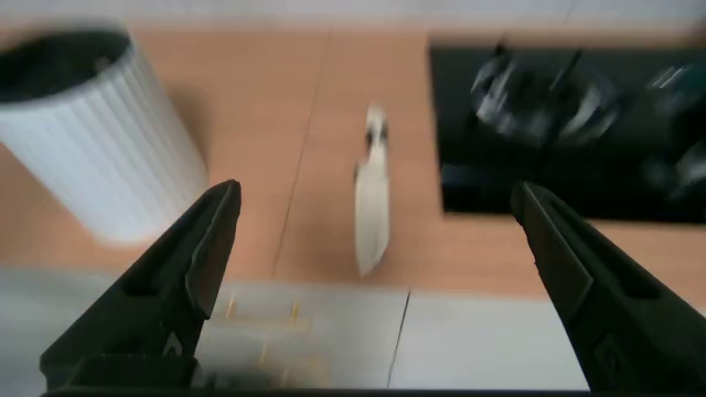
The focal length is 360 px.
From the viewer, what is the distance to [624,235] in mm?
432

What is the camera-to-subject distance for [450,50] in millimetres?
700

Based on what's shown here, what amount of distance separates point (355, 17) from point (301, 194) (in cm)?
50.5

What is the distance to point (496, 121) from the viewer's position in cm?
57.0

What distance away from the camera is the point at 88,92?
11.88 inches

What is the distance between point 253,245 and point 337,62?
1.355ft

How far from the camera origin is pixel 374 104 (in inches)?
23.86

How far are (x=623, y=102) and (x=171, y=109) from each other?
2.225 ft

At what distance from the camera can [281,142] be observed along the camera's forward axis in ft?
1.816

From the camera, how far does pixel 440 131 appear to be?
0.558 m

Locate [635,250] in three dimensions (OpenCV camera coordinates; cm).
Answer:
(33.1, 6.5, 41.7)

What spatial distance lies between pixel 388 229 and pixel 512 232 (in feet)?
0.504

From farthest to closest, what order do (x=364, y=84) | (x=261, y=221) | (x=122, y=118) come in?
(x=364, y=84), (x=261, y=221), (x=122, y=118)

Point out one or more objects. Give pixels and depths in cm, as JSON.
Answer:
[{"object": "knife", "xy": [373, 199], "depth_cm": 46.8}, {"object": "holder", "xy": [94, 139], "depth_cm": 32.4}]

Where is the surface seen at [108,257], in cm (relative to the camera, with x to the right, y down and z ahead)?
(-29.6, 7.5, 43.5)

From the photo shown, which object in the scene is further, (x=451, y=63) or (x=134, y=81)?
(x=451, y=63)

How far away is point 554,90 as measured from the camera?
1.949 feet

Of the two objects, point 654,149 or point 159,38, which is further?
point 159,38
